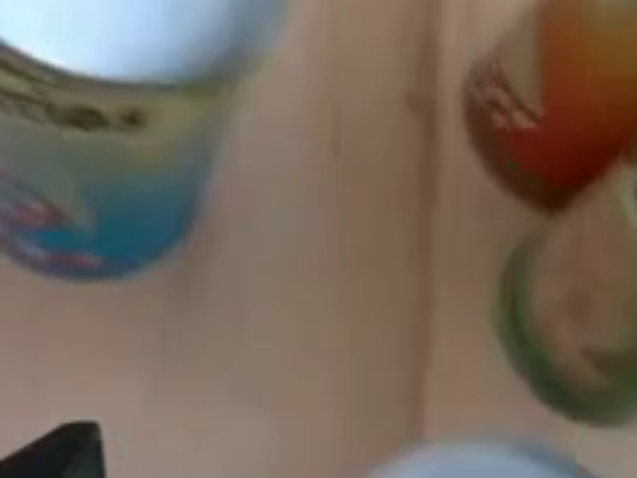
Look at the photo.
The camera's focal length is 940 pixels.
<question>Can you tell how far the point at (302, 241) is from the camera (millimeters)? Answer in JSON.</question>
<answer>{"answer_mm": 274}</answer>
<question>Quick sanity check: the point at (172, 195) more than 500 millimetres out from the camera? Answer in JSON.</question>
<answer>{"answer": false}</answer>
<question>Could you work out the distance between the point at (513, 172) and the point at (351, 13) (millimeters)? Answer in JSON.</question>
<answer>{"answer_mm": 75}</answer>
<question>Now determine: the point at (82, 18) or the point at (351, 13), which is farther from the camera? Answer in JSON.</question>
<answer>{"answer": "point at (351, 13)"}</answer>
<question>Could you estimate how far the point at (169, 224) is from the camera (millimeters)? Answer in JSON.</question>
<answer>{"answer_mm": 241}</answer>
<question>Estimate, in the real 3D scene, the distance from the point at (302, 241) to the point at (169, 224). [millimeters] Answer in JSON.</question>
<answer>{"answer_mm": 47}</answer>
